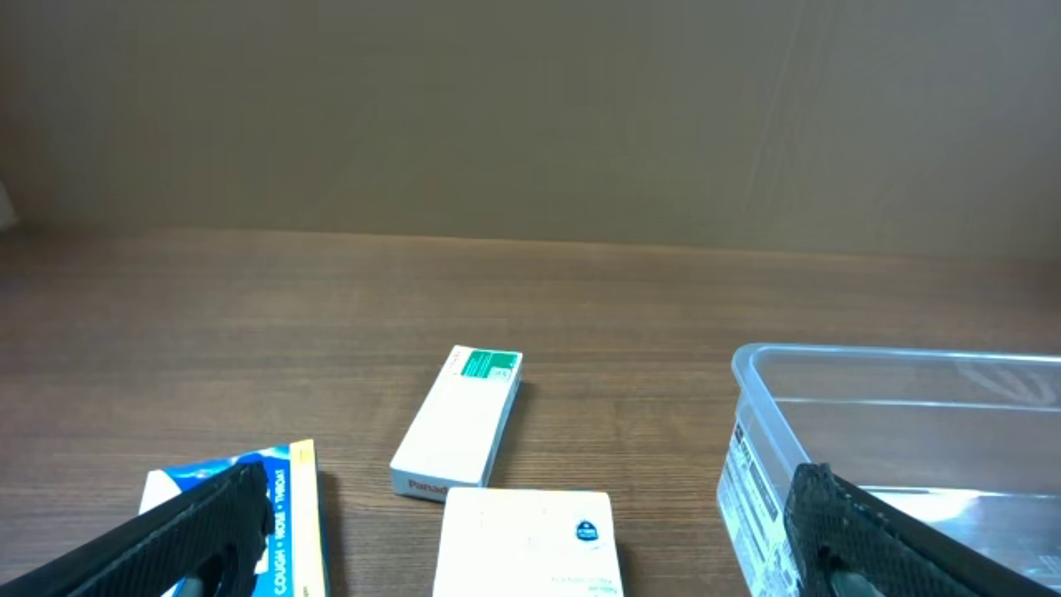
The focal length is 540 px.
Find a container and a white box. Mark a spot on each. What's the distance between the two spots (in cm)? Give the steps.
Container: at (930, 423), depth ≈ 29.7 cm
White box: at (448, 450), depth ≈ 30.1 cm
Gap across the image ≈ 26.9 cm
Depth gap = 30.1 − 29.7 = 0.4 cm
Distance = √(gap across the image² + depth gap²) = √(26.9² + 0.4²) = 26.9 cm
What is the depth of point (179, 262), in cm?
53.1
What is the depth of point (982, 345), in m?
0.483
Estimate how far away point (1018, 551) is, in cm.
29.4
